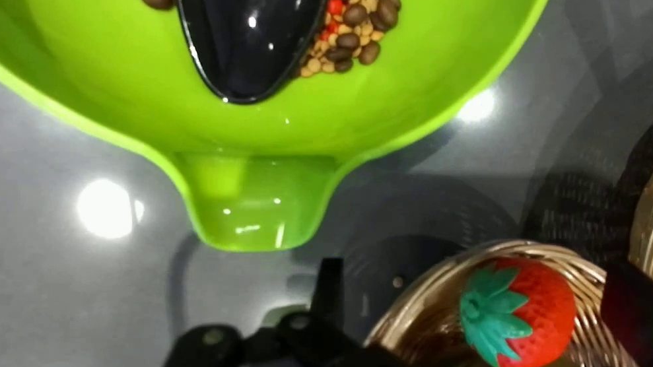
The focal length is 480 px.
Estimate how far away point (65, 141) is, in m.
0.193
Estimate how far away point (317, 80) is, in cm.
20.1
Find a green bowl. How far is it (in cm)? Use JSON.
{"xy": [86, 51], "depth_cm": 16.7}
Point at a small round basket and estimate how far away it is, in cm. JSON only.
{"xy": [432, 350], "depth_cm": 23.8}
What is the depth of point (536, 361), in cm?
18.4
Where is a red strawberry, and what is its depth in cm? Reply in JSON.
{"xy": [517, 298], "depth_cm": 17.9}
